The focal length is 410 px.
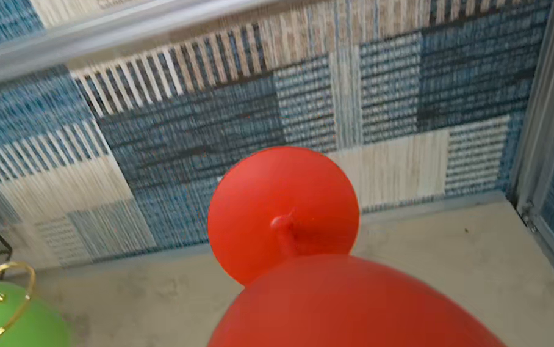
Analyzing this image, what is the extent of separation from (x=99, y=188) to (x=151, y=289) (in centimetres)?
17.5

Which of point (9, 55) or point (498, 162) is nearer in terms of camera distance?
point (9, 55)

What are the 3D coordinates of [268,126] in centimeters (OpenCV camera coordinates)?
(-1.8, -5.9, 59.4)

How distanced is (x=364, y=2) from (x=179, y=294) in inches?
17.42

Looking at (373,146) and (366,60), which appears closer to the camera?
(366,60)

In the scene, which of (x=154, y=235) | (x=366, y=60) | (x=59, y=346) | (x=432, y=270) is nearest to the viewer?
(x=59, y=346)

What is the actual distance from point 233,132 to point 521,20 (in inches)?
13.65

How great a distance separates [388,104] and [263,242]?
16.87 inches

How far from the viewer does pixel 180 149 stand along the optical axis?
1.959 feet

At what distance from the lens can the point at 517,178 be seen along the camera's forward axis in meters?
0.668

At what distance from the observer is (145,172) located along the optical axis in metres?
0.615

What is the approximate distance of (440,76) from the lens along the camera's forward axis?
1.900ft

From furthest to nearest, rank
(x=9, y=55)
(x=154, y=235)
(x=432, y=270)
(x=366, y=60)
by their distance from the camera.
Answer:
(x=154, y=235), (x=432, y=270), (x=366, y=60), (x=9, y=55)

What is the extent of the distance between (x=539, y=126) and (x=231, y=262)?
1.710 feet

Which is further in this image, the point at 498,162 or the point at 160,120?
the point at 498,162

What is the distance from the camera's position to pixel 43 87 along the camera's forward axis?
0.508 metres

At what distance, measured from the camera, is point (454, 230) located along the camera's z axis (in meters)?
0.635

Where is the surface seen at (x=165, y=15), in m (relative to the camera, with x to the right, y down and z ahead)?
(-0.113, -0.145, 0.403)

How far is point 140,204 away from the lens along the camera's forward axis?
2.135ft

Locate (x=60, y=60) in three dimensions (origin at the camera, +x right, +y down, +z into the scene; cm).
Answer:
(-23.5, -11.6, 41.6)

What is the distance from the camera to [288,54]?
1.756 ft

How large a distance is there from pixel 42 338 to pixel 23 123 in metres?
0.328

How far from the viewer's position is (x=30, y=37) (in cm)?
40.7
